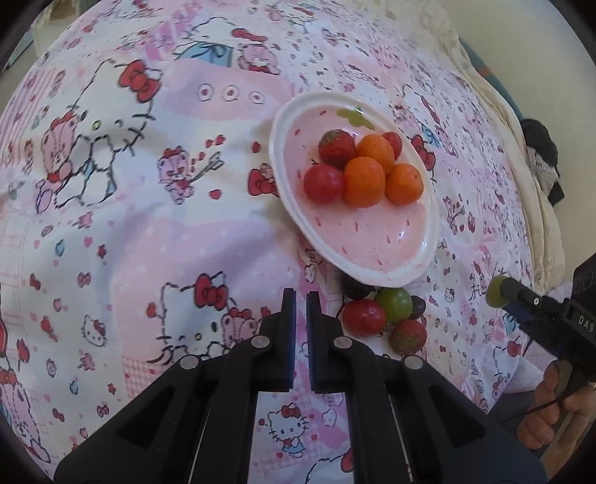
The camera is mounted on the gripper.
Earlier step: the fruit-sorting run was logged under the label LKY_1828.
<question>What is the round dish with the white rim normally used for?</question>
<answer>Holding or serving food</answer>
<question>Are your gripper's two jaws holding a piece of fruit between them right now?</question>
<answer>No, they're empty.</answer>
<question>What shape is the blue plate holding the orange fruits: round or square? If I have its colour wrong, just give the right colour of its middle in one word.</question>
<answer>Pink</answer>
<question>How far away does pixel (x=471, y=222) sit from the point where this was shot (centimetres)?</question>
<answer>28.2 centimeters</answer>
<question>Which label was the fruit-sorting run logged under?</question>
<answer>LKY_1828</answer>
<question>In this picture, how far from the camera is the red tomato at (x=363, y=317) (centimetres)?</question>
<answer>15.6 centimeters</answer>
